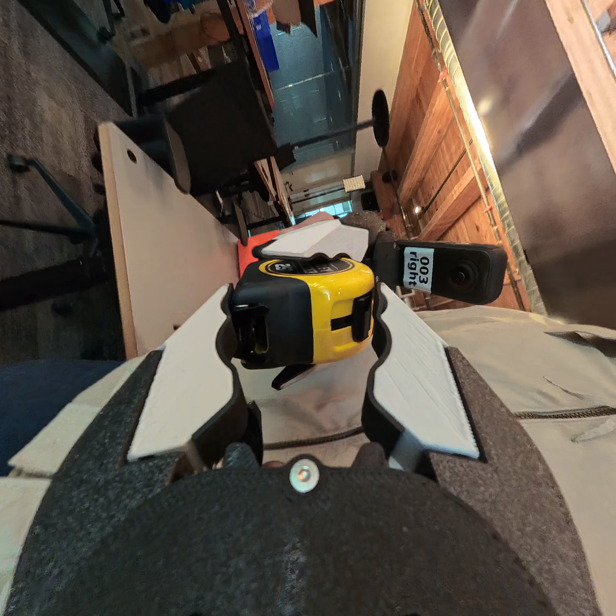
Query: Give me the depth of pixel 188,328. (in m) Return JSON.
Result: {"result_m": 0.10}
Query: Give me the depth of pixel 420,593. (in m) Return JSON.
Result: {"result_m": 0.04}
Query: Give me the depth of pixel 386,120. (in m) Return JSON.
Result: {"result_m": 2.07}
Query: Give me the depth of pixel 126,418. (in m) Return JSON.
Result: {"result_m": 0.07}
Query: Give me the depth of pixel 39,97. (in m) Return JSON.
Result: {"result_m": 1.28}
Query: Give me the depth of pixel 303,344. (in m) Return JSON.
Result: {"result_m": 0.13}
